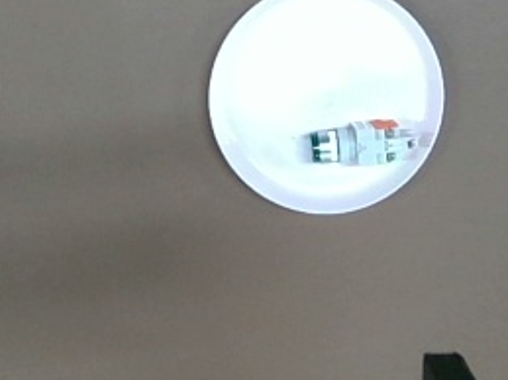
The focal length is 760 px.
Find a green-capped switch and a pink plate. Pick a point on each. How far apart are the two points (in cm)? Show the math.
Green-capped switch: at (363, 145), depth ≈ 58.1 cm
Pink plate: at (297, 61), depth ≈ 60.7 cm
Offset across the image ≈ 8.2 cm
Depth offset = 60.7 − 58.1 = 2.6 cm
Total distance = √(offset across the image² + depth offset²) = √(8.2² + 2.6²) = 8.6 cm
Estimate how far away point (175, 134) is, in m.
0.616
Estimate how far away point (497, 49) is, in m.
0.609
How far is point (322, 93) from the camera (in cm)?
61.0
